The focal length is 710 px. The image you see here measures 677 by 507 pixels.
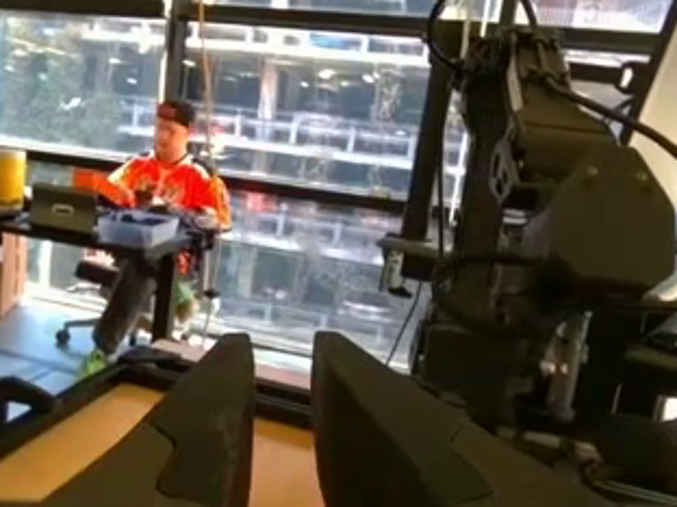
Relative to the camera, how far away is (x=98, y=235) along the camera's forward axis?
6.486 feet

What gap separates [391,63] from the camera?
118.60 inches

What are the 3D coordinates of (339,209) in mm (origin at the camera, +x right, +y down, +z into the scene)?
(-11, -195, 3120)

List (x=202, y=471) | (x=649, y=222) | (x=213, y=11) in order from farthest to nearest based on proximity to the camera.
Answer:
(x=213, y=11)
(x=649, y=222)
(x=202, y=471)

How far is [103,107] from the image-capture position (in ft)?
10.337

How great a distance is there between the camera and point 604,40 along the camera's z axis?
2854 millimetres

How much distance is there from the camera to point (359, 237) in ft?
10.286

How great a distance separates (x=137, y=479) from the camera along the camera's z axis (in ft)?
0.199

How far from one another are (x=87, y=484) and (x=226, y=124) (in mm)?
3162

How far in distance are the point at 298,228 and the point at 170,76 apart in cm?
90.0

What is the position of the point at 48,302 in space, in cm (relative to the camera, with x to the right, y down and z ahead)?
(-149.2, 25.4, 342.8)

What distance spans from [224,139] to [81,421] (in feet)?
8.358

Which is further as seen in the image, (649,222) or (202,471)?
(649,222)

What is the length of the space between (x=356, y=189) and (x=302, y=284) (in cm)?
48.9

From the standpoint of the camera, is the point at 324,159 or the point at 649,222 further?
the point at 324,159

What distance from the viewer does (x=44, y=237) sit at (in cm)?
201.7

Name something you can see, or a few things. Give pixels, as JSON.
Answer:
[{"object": "person", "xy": [159, 193]}]

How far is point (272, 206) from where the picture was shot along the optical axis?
3.155m
